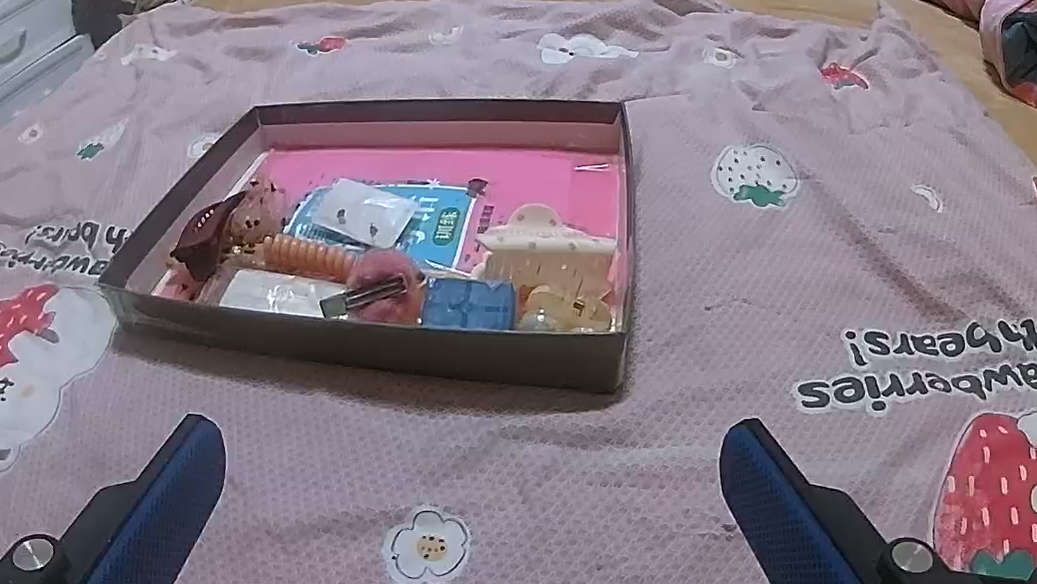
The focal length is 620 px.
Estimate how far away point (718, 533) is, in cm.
20.7
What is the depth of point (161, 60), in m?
0.691
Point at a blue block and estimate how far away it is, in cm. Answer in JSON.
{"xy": [457, 304], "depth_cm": 28.5}
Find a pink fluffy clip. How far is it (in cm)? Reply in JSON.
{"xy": [379, 262], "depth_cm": 30.6}
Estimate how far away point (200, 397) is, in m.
0.297
